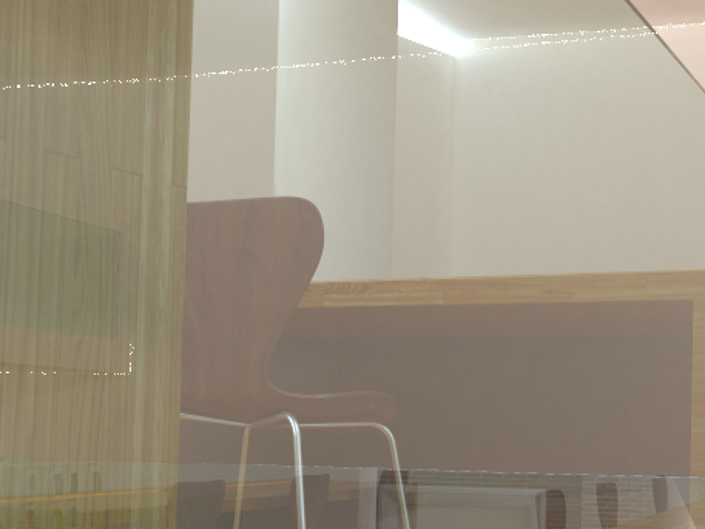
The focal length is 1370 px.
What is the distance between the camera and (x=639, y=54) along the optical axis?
1384mm

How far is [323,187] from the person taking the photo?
76 cm

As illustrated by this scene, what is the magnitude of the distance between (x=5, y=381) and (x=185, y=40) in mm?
194

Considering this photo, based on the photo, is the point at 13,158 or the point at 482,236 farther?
the point at 482,236

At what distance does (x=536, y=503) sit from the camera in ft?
3.51

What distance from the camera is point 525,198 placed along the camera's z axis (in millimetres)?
1060

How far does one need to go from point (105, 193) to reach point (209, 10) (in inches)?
4.8

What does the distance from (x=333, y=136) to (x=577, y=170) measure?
462mm

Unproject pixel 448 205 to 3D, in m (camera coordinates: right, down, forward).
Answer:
(0.06, -0.04, 0.92)

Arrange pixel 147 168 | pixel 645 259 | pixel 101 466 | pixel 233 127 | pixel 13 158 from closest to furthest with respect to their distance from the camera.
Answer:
1. pixel 13 158
2. pixel 101 466
3. pixel 147 168
4. pixel 233 127
5. pixel 645 259

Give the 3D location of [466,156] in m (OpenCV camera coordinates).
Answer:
(0.08, -0.07, 0.95)

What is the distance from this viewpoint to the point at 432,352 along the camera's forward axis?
89cm

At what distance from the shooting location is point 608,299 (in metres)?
1.27

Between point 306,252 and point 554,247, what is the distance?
430 millimetres

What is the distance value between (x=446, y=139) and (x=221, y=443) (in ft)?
1.10

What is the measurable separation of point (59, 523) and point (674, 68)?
3.72 feet

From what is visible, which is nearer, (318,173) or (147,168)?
(147,168)

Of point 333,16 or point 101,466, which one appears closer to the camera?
point 101,466

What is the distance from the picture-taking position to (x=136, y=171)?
606 mm

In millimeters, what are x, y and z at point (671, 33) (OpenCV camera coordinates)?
(2069, -1502, 8857)

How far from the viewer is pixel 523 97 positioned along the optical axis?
1.06 metres

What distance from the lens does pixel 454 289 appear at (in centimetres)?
93

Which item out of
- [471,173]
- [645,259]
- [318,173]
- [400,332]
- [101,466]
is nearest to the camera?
[101,466]
